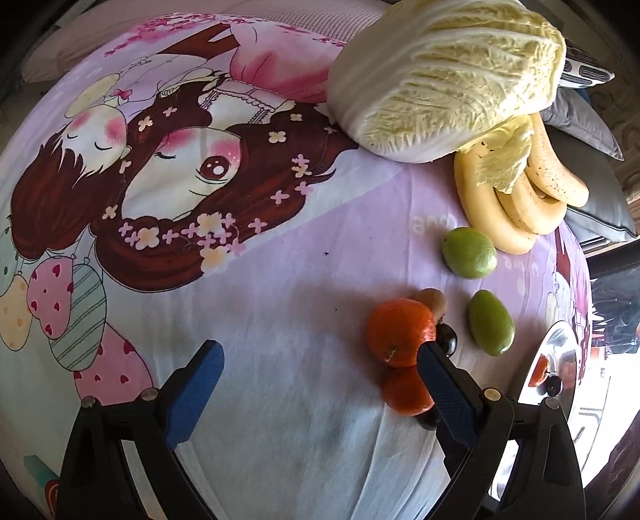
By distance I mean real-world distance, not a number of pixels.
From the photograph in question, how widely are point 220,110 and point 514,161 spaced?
0.203m

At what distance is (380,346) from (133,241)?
160mm

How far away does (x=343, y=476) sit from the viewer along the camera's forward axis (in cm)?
12.2

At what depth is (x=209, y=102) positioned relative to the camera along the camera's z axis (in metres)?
0.143

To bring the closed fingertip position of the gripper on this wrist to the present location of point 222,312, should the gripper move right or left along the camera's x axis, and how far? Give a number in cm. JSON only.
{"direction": "left", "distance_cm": 5.3}

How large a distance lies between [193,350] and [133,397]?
0.055 meters

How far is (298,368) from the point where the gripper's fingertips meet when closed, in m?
0.021

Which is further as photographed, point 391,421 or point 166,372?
point 391,421

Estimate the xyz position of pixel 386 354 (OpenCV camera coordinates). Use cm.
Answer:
(3.6, 4.3, 12.4)

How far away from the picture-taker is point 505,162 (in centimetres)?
10.1

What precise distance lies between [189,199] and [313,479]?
196mm

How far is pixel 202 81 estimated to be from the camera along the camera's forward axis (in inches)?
5.59

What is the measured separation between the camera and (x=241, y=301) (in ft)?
0.430

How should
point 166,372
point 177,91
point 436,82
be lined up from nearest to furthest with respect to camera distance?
point 436,82, point 166,372, point 177,91

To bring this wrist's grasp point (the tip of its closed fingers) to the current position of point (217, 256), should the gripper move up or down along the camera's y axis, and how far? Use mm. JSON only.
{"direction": "up", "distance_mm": 45}

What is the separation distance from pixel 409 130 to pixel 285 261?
111 mm

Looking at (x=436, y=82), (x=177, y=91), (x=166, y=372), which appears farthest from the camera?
(x=177, y=91)

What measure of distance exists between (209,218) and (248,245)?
3.0 cm

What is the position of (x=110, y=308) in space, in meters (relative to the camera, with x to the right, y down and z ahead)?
(-0.126, 0.020, 0.108)

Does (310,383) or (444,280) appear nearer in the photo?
(310,383)

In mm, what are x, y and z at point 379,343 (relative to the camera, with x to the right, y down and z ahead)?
(32, 37, 126)

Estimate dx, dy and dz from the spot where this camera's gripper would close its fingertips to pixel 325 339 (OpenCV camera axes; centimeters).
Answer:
(0.4, 0.2, 0.8)

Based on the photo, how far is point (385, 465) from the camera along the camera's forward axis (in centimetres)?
13.0

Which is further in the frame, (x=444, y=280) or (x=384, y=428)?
(x=444, y=280)

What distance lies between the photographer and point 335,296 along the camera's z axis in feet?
0.475

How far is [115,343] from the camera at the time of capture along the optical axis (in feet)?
0.342

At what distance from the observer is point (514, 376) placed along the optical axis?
0.572 ft
